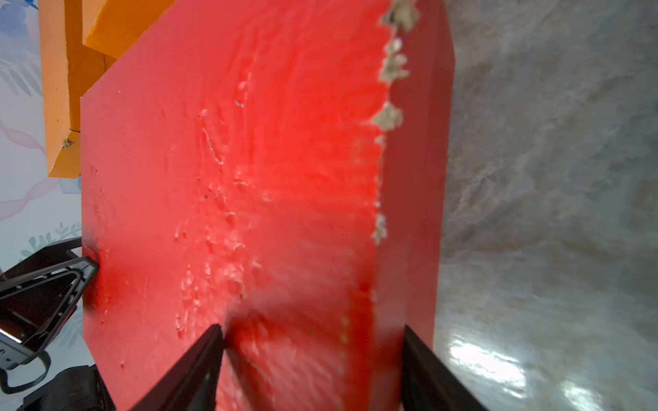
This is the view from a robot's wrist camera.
Range to point (568,234)?
0.115 m

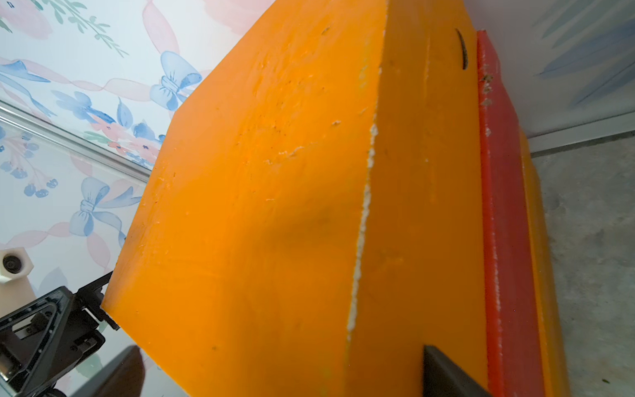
Range to point (385,78)?
0.108 m

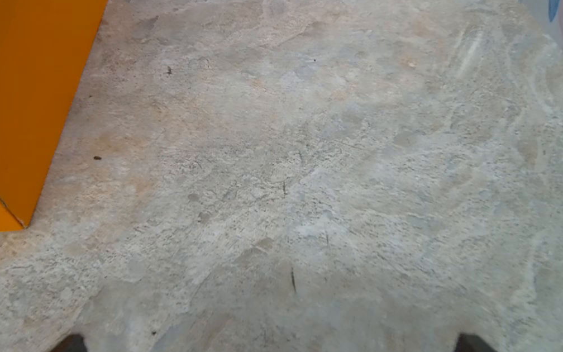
Range to point (181,320)?
0.167 m

